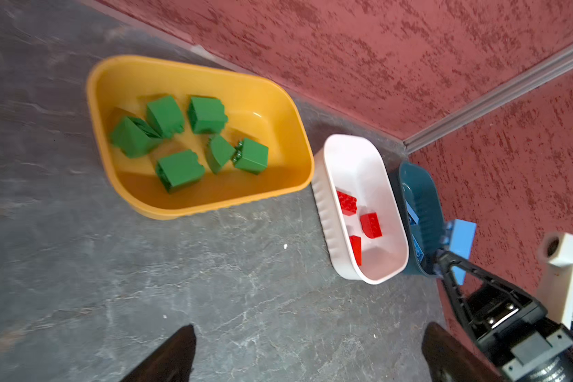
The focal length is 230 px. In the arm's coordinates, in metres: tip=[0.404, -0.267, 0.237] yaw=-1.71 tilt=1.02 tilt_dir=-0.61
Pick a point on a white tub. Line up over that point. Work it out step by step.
White tub: pixel (349, 168)
Spot straight below the gripper: (188, 321)
Gap right in the picture ≈ 0.266 m
Gap up in the picture ≈ 0.270 m
Picture right, in the arm's axes = (cos(yaw), sin(yaw)) = (cos(-1.71), sin(-1.71)) = (-0.139, -0.990)
Picture up, in the arm's axes = (-sin(yaw), cos(yaw)) = (0.990, -0.139)
Move = gap right × picture right + gap up × picture up = 0.266 × (-0.139, -0.990) + 0.270 × (0.990, -0.139) = (0.230, -0.301) m
New position = tip + move = (0.404, -0.267) + (0.230, -0.301) = (0.634, -0.568) m
Distance to move = √(0.230² + (-0.301)²) = 0.379 m
Lined up already (within 0.02 m)? 0.379 ≥ 0.02, so no
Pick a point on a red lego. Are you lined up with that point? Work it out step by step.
Red lego: pixel (367, 219)
Spot straight below the gripper: (188, 321)
Gap right in the picture ≈ 0.289 m
Gap up in the picture ≈ 0.161 m
Picture right, in the arm's axes = (cos(yaw), sin(yaw)) = (cos(-1.71), sin(-1.71)) = (-0.139, -0.990)
Picture up, in the arm's axes = (-sin(yaw), cos(yaw)) = (0.990, -0.139)
Move = gap right × picture right + gap up × picture up = 0.289 × (-0.139, -0.990) + 0.161 × (0.990, -0.139) = (0.119, -0.308) m
New position = tip + move = (0.404, -0.267) + (0.119, -0.308) = (0.523, -0.575) m
Distance to move = √(0.119² + (-0.308)²) = 0.330 m
Lined up (within 0.02 m)? 0.330 ≥ 0.02, so no
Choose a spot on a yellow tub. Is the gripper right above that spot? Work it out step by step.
Yellow tub: pixel (127, 80)
Spot straight below the gripper: (188, 321)
Gap right in the picture ≈ -0.110 m
Gap up in the picture ≈ 0.223 m
Picture right, in the arm's axes = (cos(yaw), sin(yaw)) = (cos(-1.71), sin(-1.71)) = (-0.139, -0.990)
Picture up, in the arm's axes = (-sin(yaw), cos(yaw)) = (0.990, -0.139)
Move = gap right × picture right + gap up × picture up = -0.110 × (-0.139, -0.990) + 0.223 × (0.990, -0.139) = (0.236, 0.078) m
New position = tip + move = (0.404, -0.267) + (0.236, 0.078) = (0.640, -0.189) m
Distance to move = √(0.236² + 0.078²) = 0.249 m
Lined up (within 0.02 m)? 0.249 ≥ 0.02, so no
